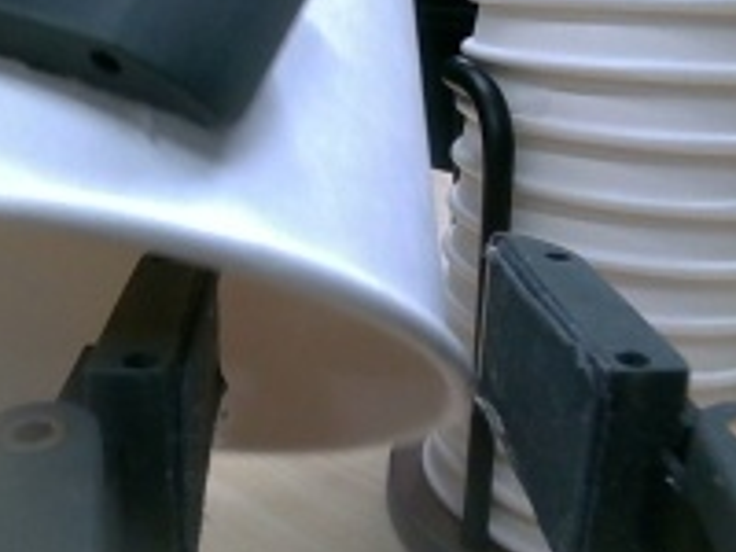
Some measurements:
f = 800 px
Input: Need to know the nearer one: point [134, 520] or point [513, 255].
Output: Point [134, 520].
Input: Point [104, 450] — depth (centimetres)? A rough figure will do. Say it as you would aloud.
Output: Seven centimetres.
Input: Given point [535, 399] and point [620, 189], return the one closer to the camera.
Output: Point [535, 399].
Input: In this picture, how far from the camera is point [568, 417] (centimetres)? A rough figure will do. Say it as you would aloud.
Output: Eight centimetres.
Input: Looking at this photo, what's the depth of point [487, 23] (centimetres)? A rough figure will do. Say it as you would aloud.
Output: Eighteen centimetres.
Input: How much distance lies between point [513, 255] and point [104, 450], point to point (centimetres)? A rough figure will do. Say it as you would aloud.
Output: Six centimetres.
Input: need distance point [134, 520] to point [487, 23]
Give it in centimetres. A rough figure will do. Say it as you would aloud.
Output: Fifteen centimetres.
